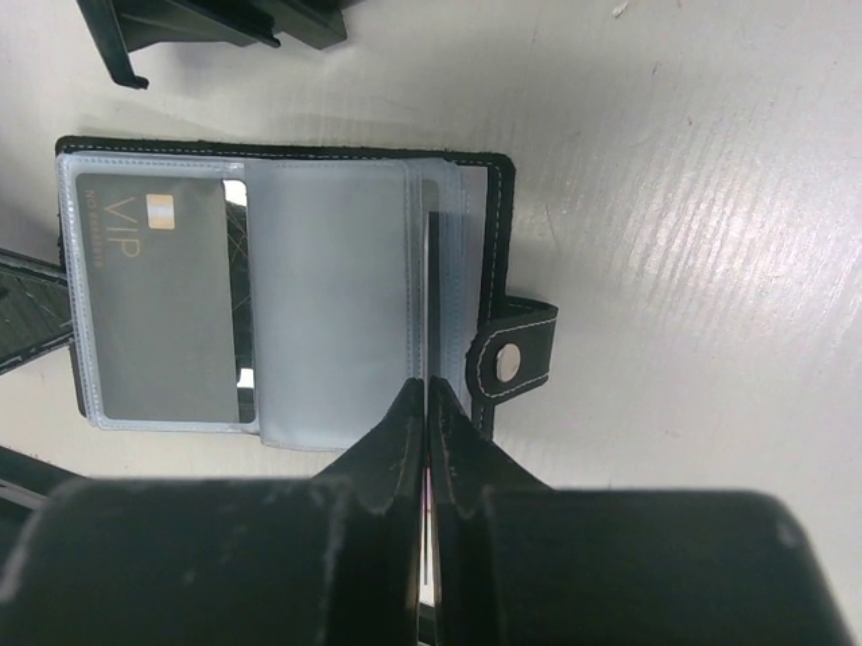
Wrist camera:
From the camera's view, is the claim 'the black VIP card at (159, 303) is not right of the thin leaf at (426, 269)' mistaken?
no

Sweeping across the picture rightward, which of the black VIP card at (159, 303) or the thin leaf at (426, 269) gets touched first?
the black VIP card

